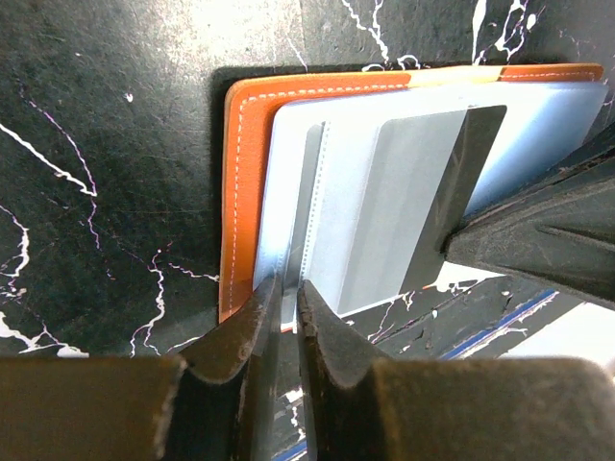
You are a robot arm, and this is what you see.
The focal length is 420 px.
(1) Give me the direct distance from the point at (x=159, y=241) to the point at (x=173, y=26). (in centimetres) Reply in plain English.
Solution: In the real scene, the point at (x=159, y=241) and the point at (x=173, y=26) are separated by 5.8 centimetres, point to point.
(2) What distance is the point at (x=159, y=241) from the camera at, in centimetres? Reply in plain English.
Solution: The distance between the lens and the point at (x=159, y=241) is 12.1 centimetres.
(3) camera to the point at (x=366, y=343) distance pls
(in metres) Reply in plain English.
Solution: The point at (x=366, y=343) is at a depth of 0.087 metres.
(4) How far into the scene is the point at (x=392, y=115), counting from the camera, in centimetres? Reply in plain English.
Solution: The z-distance from the camera to the point at (x=392, y=115) is 12.4 centimetres.
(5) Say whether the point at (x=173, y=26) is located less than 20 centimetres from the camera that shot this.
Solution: yes
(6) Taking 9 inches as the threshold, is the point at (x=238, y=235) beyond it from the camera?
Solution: no
